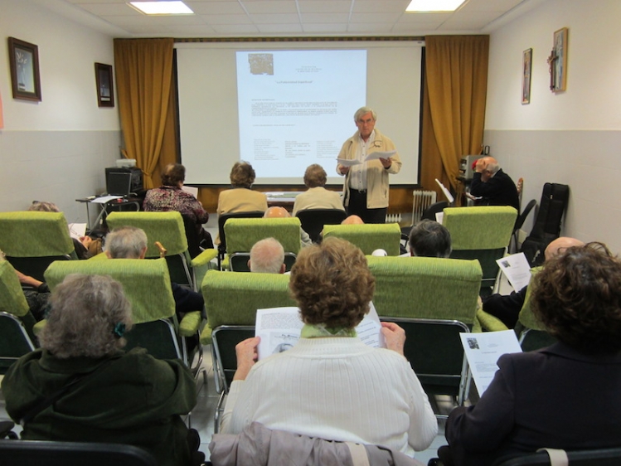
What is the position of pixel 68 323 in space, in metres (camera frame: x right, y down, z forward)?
(-0.58, 0.22, 1.14)

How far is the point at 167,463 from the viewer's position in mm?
1232

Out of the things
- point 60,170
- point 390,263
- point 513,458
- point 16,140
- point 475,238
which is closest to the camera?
point 513,458

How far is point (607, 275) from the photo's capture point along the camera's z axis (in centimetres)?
108

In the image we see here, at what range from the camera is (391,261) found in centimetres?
179

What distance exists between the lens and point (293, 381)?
105 centimetres

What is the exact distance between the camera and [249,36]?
6.44 metres

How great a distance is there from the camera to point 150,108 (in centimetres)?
672

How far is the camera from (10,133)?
449cm

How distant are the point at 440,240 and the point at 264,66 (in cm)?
499

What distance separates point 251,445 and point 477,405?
21.0 inches

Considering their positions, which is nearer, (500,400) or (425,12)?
(500,400)

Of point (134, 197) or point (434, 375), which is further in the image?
point (134, 197)

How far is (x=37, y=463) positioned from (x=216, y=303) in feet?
2.70

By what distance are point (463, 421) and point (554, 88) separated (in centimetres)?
441

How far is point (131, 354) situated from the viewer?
115 cm

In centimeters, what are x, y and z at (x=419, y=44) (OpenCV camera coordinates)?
(148, -255, 641)

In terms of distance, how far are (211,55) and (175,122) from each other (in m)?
1.07

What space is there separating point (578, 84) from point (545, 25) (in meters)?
0.99

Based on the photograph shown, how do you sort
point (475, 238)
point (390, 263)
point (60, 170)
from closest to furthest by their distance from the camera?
point (390, 263)
point (475, 238)
point (60, 170)

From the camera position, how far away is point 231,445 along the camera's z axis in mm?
1032

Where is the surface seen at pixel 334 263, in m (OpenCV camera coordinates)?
(0.06, 0.08, 1.19)

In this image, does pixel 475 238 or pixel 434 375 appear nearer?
pixel 434 375
